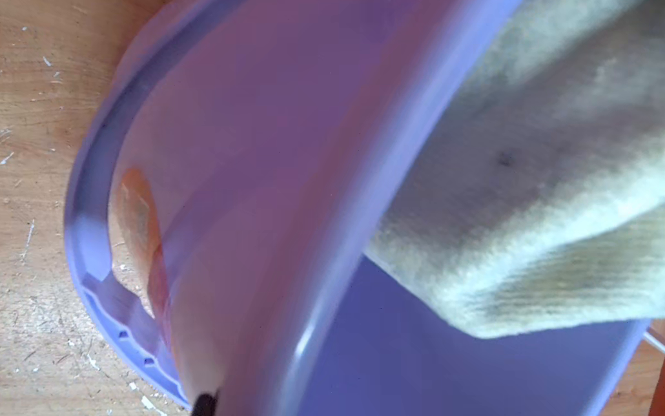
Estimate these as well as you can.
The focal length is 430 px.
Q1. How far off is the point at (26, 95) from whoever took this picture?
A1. 19.7 cm.

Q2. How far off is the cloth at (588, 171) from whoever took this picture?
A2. 10.0 cm.

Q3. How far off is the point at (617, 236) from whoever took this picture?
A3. 11.9 cm.

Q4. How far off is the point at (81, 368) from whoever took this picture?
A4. 24.8 cm.

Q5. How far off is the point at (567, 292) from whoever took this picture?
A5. 12.6 cm.

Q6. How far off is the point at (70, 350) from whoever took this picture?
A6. 24.2 cm.

